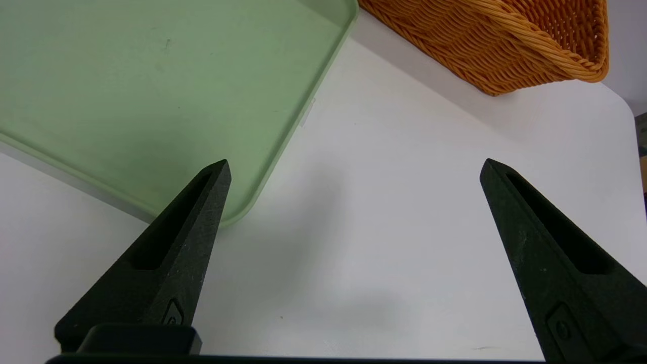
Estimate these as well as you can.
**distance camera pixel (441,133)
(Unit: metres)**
Around 0.302 metres.

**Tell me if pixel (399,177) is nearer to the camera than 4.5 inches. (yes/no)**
No.

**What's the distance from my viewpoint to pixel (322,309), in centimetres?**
Around 20.7 centimetres.

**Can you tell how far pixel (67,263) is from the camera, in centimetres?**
Around 16.8 centimetres.

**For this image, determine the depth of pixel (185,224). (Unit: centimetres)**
Around 8.6 centimetres.

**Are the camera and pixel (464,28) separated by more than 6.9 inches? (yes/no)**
Yes.

